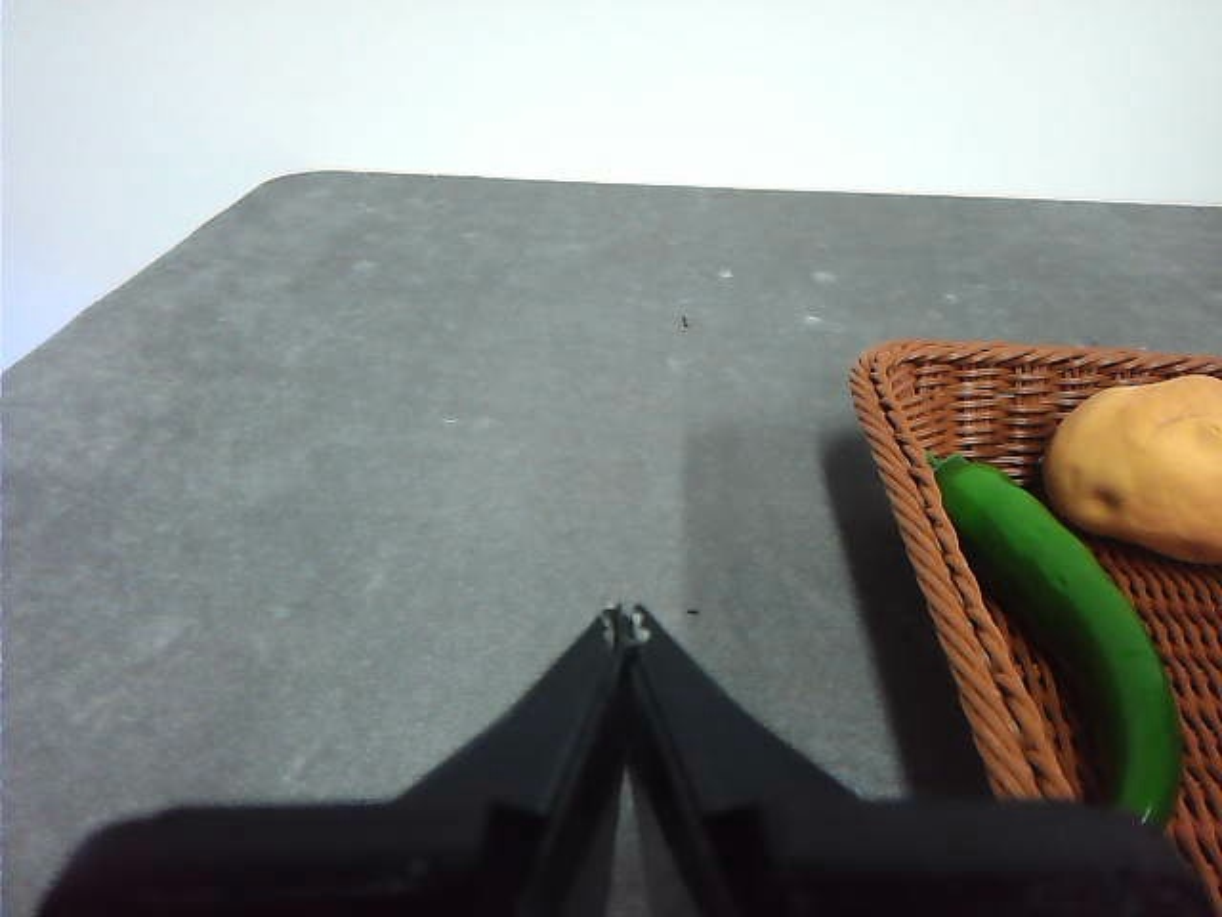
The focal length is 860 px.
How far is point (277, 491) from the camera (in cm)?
35.9
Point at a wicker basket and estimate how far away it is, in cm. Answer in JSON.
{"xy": [919, 478], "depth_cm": 27.1}
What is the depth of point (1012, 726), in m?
0.189
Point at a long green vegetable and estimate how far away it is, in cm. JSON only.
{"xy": [1060, 614], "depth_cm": 26.1}
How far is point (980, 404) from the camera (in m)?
0.354
